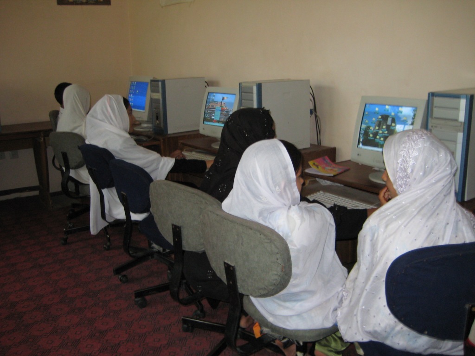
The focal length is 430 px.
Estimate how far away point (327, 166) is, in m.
2.340
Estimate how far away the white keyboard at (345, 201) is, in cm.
209.4
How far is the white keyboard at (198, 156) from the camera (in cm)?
301.4
